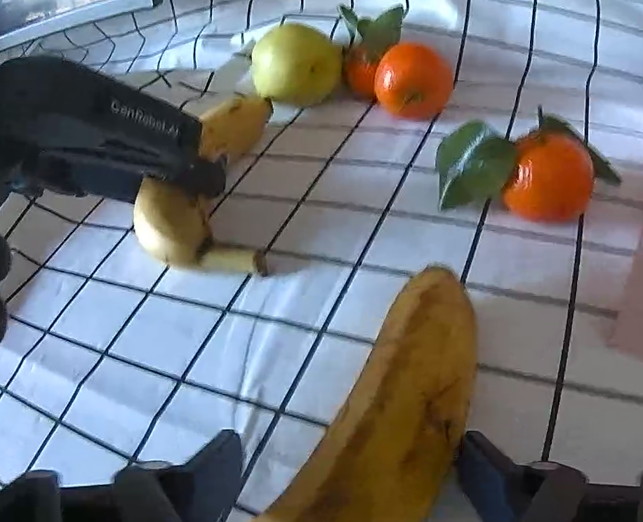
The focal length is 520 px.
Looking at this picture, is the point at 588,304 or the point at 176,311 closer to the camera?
the point at 588,304

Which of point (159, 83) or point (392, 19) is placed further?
point (159, 83)

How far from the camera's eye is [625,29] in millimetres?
306

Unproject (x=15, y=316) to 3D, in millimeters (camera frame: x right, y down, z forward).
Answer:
(-174, 27, 260)

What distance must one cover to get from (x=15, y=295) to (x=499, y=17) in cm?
36.3

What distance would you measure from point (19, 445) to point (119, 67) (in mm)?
404

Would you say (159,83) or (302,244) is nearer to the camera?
(302,244)

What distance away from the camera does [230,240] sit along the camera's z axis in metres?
0.266

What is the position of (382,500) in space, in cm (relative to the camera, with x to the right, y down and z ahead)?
(1.4, 5.4, 11.0)

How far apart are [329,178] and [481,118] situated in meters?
0.108

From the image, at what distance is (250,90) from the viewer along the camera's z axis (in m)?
0.392

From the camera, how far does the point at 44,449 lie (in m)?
0.192

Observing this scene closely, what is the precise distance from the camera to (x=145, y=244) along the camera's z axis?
9.86 inches

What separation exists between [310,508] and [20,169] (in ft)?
0.492

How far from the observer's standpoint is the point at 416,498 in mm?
116

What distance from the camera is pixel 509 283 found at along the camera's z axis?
21.0 centimetres

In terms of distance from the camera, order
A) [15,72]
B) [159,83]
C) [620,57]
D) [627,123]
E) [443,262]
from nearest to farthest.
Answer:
1. [15,72]
2. [443,262]
3. [627,123]
4. [620,57]
5. [159,83]

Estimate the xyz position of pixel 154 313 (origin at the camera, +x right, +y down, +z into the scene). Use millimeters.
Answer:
(-79, 24, 238)

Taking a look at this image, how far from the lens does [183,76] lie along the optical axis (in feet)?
1.324

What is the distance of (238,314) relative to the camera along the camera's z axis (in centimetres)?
22.7

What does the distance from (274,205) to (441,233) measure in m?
0.092

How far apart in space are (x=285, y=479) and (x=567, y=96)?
0.987 ft

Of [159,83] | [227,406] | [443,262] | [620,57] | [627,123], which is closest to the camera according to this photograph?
[227,406]
